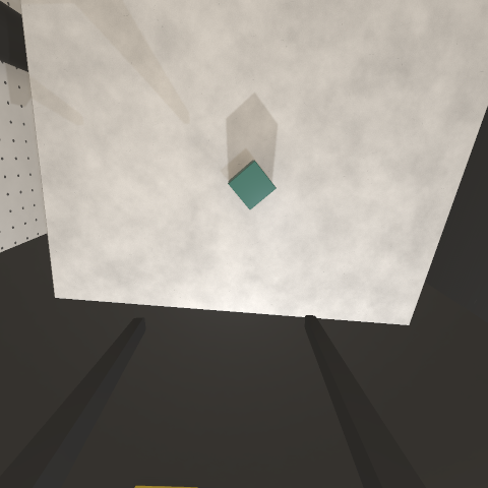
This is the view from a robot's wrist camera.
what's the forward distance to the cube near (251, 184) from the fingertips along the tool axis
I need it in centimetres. Around 23.6 cm
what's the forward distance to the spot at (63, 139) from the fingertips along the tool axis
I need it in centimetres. Around 27.3 cm
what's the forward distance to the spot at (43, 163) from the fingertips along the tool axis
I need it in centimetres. Around 27.2 cm
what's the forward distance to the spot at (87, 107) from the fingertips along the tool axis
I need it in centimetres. Around 27.3 cm
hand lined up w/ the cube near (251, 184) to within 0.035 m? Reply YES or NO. NO
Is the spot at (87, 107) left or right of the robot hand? Left
